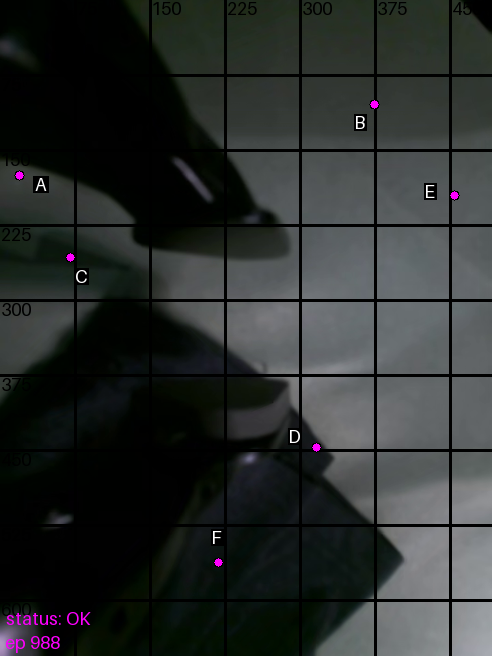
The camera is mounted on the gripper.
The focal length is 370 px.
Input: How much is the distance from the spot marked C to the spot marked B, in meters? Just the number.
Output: 0.159
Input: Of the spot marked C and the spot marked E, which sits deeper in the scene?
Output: spot marked E
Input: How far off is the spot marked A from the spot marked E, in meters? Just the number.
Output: 0.209
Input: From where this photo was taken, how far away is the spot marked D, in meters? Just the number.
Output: 0.189
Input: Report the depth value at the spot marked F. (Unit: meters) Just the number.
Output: 0.176
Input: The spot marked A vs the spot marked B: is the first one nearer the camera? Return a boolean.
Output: true
